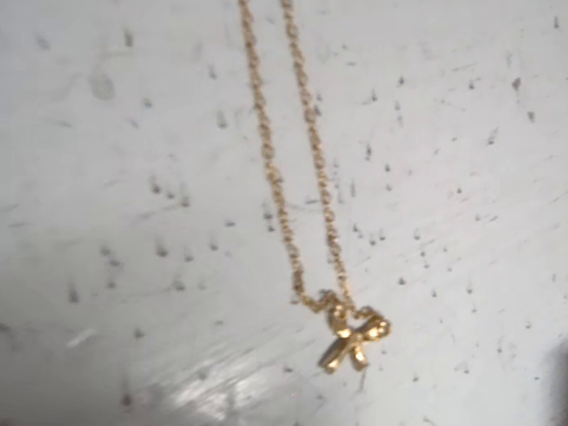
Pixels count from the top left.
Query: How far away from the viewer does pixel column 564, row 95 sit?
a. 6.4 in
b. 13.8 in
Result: a.
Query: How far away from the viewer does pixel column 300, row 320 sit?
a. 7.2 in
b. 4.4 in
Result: b.
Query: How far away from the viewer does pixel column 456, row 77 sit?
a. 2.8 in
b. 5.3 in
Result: b.
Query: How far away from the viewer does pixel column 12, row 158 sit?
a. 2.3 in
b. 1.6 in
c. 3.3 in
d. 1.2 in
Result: c.
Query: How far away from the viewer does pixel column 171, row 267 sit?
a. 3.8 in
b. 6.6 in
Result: a.
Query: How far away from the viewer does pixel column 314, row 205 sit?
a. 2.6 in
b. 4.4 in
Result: b.
